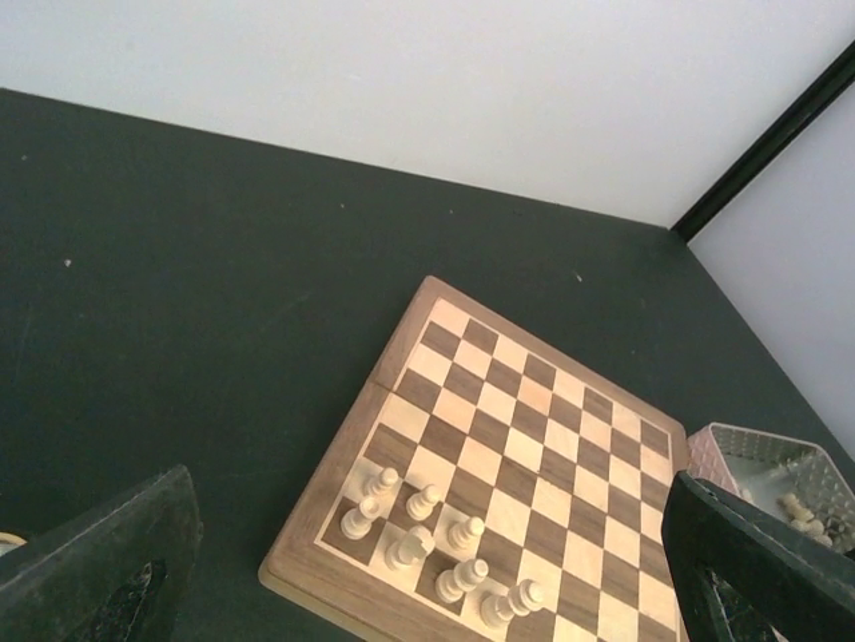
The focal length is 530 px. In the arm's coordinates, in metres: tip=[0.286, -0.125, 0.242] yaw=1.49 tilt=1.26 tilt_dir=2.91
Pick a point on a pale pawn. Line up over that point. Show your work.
Pale pawn: at (458, 581)
Spot straight below the gripper: below the image
Offset right in the image: about 0.097 m
Offset up in the image: about 0.057 m
Image right, in the arm's axes = (cos(yaw), sin(yaw)) = (cos(1.49), sin(1.49)) = (0.081, 0.997)
Image up, in the arm's axes = (-sin(yaw), cos(yaw)) = (-0.997, 0.081)
Move = offset right * image right + offset up * image up = 0.097 * (0.081, 0.997) + 0.057 * (-0.997, 0.081) = (-0.049, 0.101) m
Goal = tip + move = (0.286, -0.125) + (-0.049, 0.101) = (0.237, -0.024) m
Distance to move = sqrt((-0.049)^2 + 0.101^2) = 0.112 m
Lined up before the move (within 0.02 m)? 0.112 >= 0.02, so no
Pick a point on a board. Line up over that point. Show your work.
Board: at (532, 444)
Spot straight below the gripper: below the image
Offset right in the image: about 0.172 m
Offset up in the image: about 0.172 m
Image right, in the arm's axes = (cos(yaw), sin(yaw)) = (cos(1.49), sin(1.49)) = (0.081, 0.997)
Image up, in the arm's axes = (-sin(yaw), cos(yaw)) = (-0.997, 0.081)
Move = offset right * image right + offset up * image up = 0.172 * (0.081, 0.997) + 0.172 * (-0.997, 0.081) = (-0.158, 0.185) m
Goal = tip + move = (0.286, -0.125) + (-0.158, 0.185) = (0.128, 0.060) m
Distance to move = sqrt((-0.158)^2 + 0.185^2) = 0.243 m
Lined up before the move (within 0.02 m)? 0.243 >= 0.02, so no
